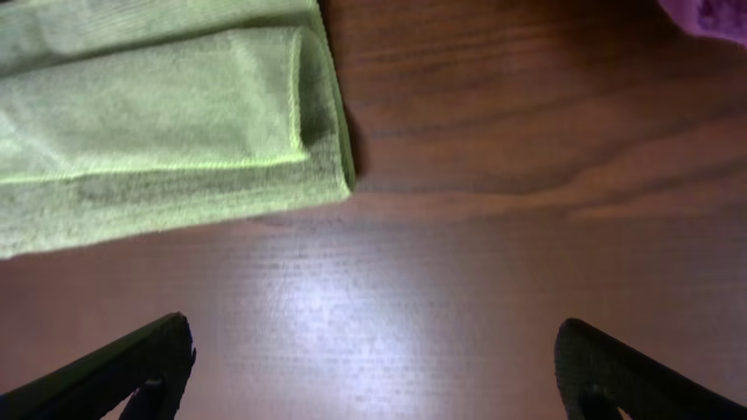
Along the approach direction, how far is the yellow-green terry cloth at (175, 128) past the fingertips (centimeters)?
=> 10.9 cm
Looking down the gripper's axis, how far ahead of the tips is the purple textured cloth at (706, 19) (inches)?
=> 2.6 in
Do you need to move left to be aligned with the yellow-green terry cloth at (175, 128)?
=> yes
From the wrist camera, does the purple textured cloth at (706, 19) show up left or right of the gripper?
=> right
